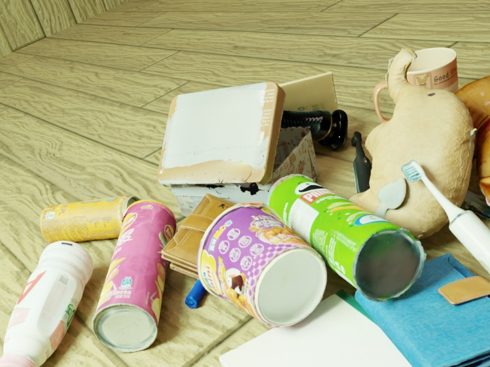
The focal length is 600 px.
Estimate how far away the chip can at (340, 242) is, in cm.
62.7
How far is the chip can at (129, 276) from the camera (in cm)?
70.9
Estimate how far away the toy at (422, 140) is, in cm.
66.1
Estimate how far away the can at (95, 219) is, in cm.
86.5
